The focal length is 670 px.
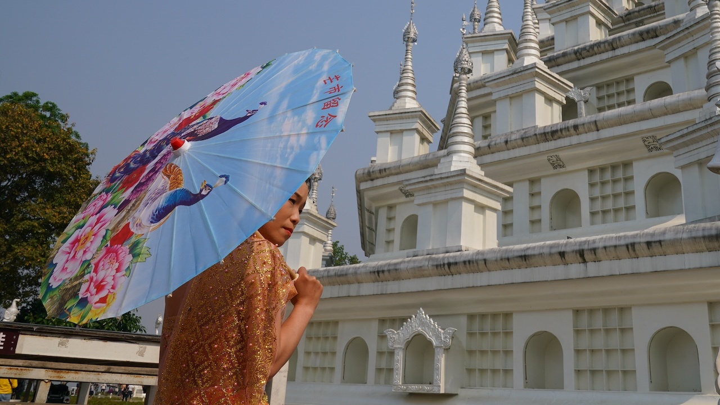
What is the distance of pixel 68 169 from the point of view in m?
24.9

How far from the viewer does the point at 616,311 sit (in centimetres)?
1070

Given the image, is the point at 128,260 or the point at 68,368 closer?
the point at 128,260

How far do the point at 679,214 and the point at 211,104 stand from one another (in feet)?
38.7

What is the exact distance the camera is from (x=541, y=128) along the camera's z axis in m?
15.4

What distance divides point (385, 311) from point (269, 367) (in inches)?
402

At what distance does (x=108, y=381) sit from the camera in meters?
17.6

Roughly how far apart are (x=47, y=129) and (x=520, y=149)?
62.1 feet

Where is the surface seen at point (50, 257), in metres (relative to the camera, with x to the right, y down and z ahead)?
(-2.04, 0.36, 4.39)

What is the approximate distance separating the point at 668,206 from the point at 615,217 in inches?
43.6

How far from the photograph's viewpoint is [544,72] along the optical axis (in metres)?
16.4

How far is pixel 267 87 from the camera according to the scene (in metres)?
4.04

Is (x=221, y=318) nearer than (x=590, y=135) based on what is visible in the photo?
Yes

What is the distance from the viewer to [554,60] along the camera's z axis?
18641 millimetres

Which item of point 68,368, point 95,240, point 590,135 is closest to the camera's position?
point 95,240

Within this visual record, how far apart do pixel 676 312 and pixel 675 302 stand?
14cm

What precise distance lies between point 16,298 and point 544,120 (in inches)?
767

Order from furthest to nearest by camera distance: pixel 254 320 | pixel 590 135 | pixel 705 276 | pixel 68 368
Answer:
pixel 68 368, pixel 590 135, pixel 705 276, pixel 254 320

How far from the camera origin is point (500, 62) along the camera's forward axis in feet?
67.3

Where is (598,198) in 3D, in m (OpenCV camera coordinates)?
(5.26, -0.08, 14.73)

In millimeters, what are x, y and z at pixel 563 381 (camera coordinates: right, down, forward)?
(3495, 3079, 11461)

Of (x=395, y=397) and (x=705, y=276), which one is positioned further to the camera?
(x=395, y=397)

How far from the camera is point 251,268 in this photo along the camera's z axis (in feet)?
11.2
